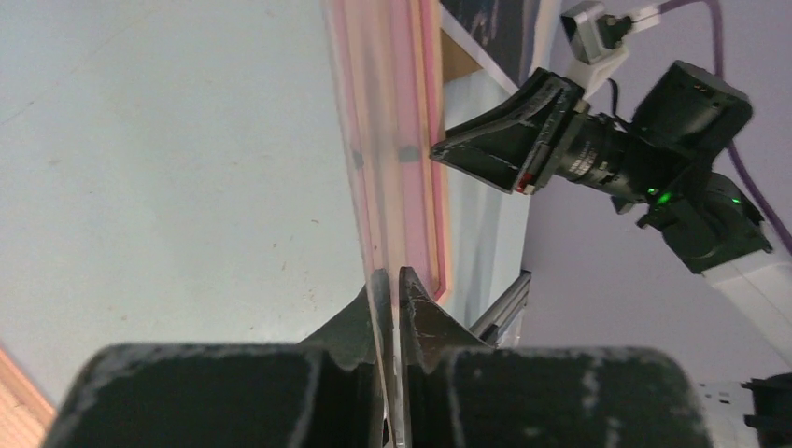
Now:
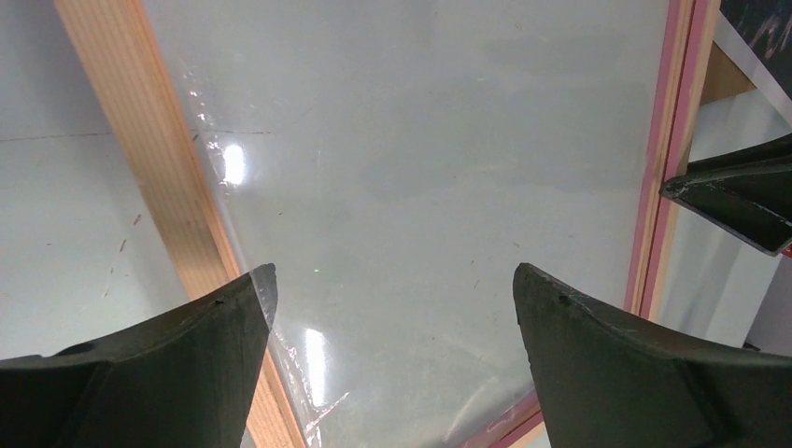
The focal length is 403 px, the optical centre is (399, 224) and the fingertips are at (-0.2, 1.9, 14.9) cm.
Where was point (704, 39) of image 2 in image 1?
[433, 25]
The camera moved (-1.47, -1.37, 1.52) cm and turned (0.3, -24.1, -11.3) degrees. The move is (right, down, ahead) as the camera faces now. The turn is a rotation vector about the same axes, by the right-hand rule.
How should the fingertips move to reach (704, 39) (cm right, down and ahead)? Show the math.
Match in image 1: (433, 25)
Lens distortion: small, but the shift is too small to rely on once the turn is undone
Estimated depth ≈ 26.0 cm
Right of the camera ≈ 20.0 cm
Down from the camera ≈ -12.1 cm
Offset = (right, down, depth) − fingertips = (20.0, -12.1, 26.0) − (-0.2, 1.9, 14.9) = (20.2, -14.0, 11.1) cm
Between the fingers? no
